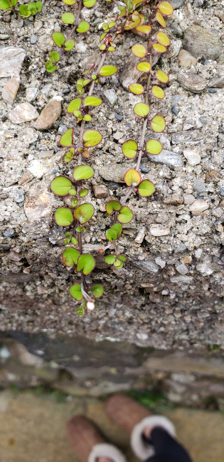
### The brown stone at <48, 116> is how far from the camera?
about 24.4 centimetres

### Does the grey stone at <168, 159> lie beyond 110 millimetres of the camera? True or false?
true

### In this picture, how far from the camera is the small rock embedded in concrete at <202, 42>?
about 24.3 centimetres

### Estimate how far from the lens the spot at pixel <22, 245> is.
about 24.5 centimetres

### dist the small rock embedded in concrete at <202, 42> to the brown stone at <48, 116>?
about 12.7 centimetres

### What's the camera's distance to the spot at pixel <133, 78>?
about 24.7 centimetres

